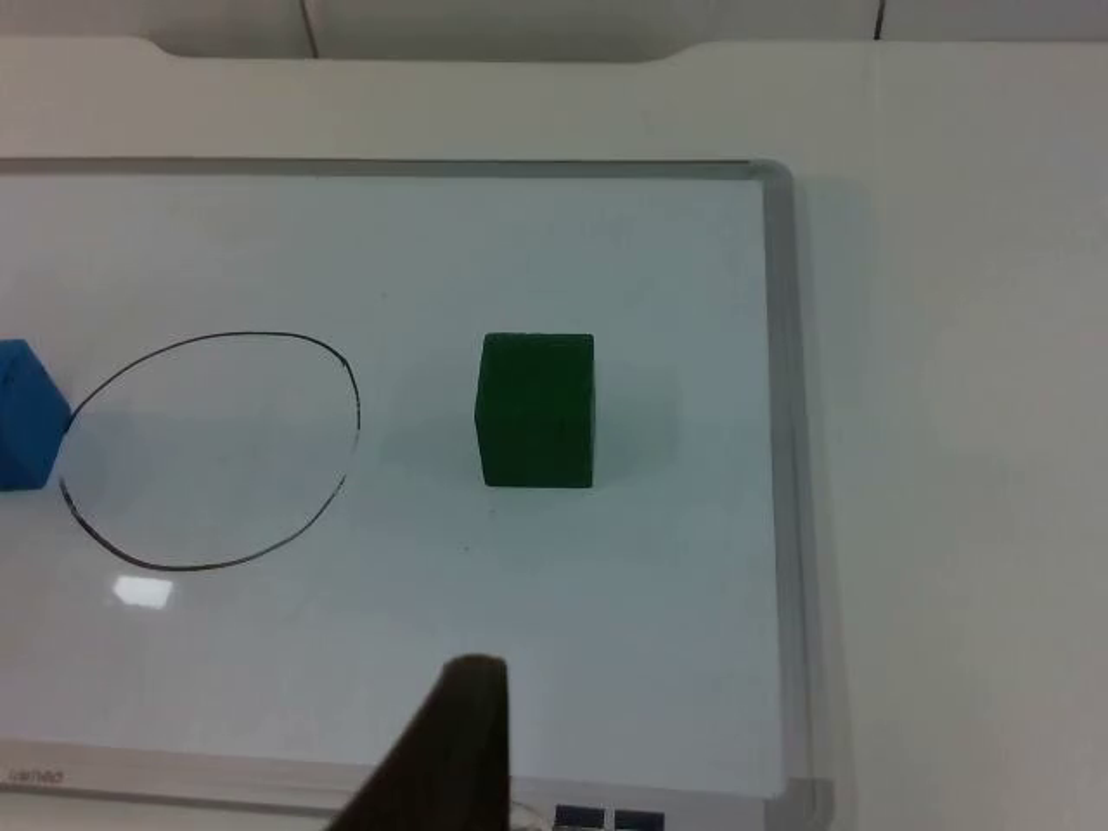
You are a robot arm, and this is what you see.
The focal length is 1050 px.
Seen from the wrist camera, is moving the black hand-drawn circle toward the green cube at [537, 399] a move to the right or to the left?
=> right
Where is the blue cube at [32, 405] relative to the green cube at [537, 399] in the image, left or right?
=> left
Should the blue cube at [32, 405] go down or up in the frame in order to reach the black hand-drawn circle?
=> down
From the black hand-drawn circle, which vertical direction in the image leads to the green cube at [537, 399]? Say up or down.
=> up
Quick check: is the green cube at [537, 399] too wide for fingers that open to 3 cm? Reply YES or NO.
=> YES
